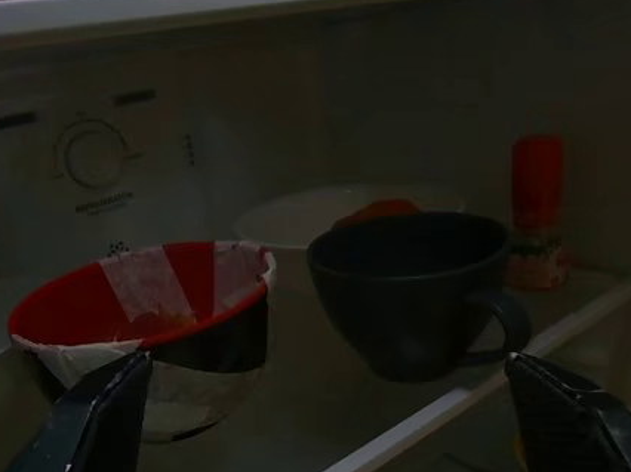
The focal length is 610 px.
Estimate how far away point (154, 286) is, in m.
0.332
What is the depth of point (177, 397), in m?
0.237
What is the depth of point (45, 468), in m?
0.071
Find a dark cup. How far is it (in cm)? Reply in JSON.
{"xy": [388, 311], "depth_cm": 26.5}
